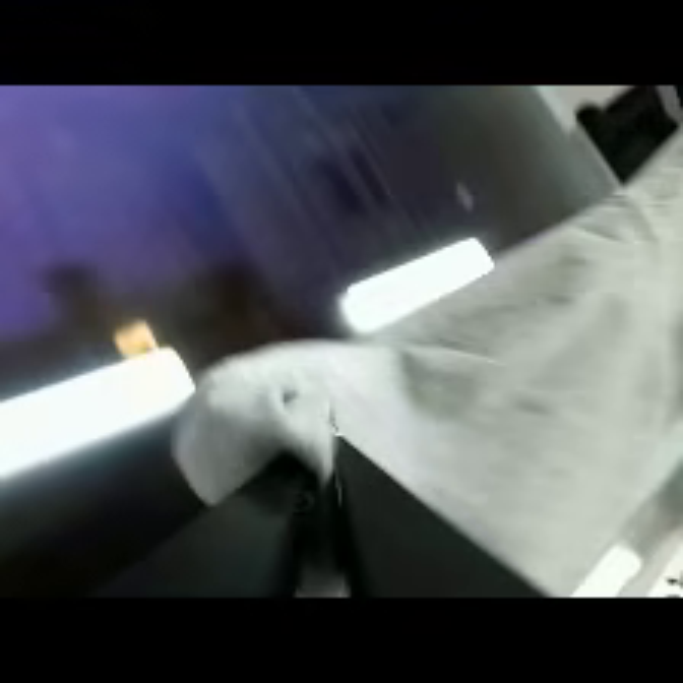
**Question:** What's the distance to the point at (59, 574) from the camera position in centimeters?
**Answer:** ~43 cm.

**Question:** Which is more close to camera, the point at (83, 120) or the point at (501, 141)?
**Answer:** The point at (83, 120).

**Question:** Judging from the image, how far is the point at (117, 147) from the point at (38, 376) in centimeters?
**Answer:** ~21 cm.

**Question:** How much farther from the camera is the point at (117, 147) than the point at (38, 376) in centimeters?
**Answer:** ~11 cm.

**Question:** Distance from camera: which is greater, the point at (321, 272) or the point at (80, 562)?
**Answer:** The point at (321, 272).

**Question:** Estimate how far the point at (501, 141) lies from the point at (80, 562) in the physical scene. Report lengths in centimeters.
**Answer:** ~73 cm.

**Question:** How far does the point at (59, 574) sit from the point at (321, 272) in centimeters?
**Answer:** ~34 cm.

